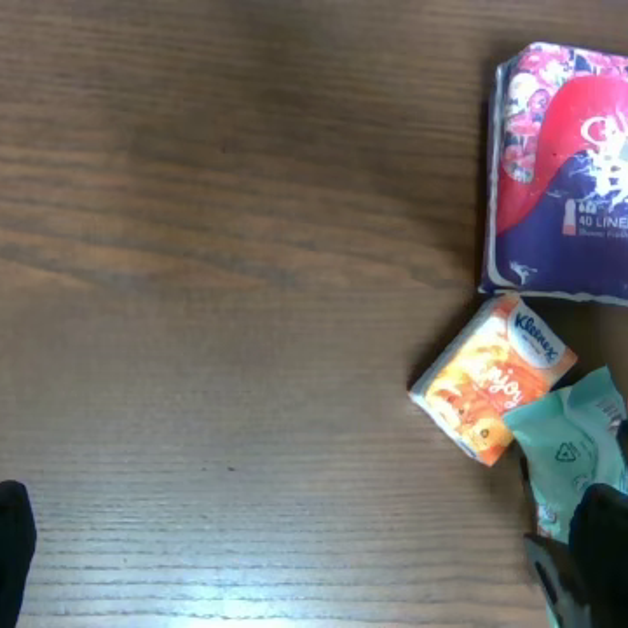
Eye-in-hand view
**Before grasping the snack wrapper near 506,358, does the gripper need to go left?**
No

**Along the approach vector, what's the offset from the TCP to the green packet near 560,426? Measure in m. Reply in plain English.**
The approach-axis offset between the TCP and the green packet near 560,426 is 0.156 m.

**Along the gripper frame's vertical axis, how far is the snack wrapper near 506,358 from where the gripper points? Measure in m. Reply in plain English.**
The gripper's vertical error to the snack wrapper near 506,358, expressed in its own frame, is 0.073 m down.

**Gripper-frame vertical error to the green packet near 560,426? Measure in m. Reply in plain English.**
The gripper's vertical error to the green packet near 560,426, expressed in its own frame, is 0.100 m down.

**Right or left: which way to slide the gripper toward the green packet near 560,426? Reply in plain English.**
To center on the green packet near 560,426, the arm must translate right.

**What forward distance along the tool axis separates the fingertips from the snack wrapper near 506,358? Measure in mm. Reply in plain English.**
Along where the gripper points, the separation between its tips and the snack wrapper near 506,358 is 177 mm.

